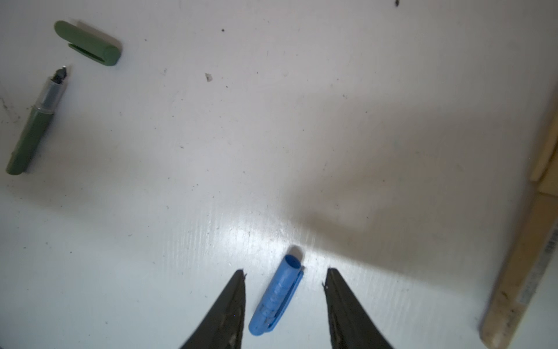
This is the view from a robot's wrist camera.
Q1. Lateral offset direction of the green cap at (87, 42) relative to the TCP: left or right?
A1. Left, that's it.

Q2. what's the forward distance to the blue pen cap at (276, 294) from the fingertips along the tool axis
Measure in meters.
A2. About 0.019 m along the axis.

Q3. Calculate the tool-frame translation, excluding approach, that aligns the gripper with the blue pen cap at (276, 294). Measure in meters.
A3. You'd move 0.005 m left and 0.040 m down.

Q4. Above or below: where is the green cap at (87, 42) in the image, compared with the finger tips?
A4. In the image, the green cap at (87, 42) is above the finger tips.

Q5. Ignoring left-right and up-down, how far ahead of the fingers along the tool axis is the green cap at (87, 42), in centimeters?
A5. Around 11.4 cm forward.

